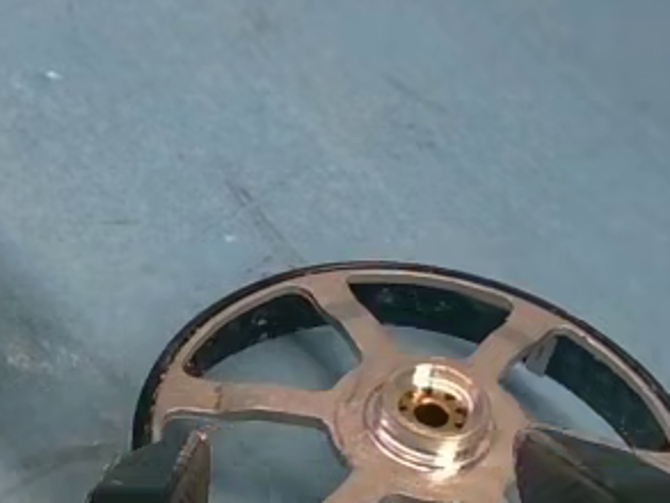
depth from camera for pixel [147, 238]
Answer: Around 6.9 inches
What is the depth value of pixel [506, 197]?
Answer: Around 8.5 inches
Depth to pixel [497, 106], please.
Answer: Around 9.3 inches
Can you measure pixel [497, 106] to pixel [254, 378]?
Answer: Around 4.4 inches
Between pixel [357, 280] and pixel [202, 245], how far is it?
Answer: Around 1.4 inches
Under 4.1 inches from the camera, pixel [357, 280]? (yes/no)
Answer: No
With pixel [120, 469] as zero, what's the depth of pixel [202, 245]?
Answer: Around 3.8 inches
How far away from the viewer does pixel [254, 378] sit?
Answer: Around 6.3 inches
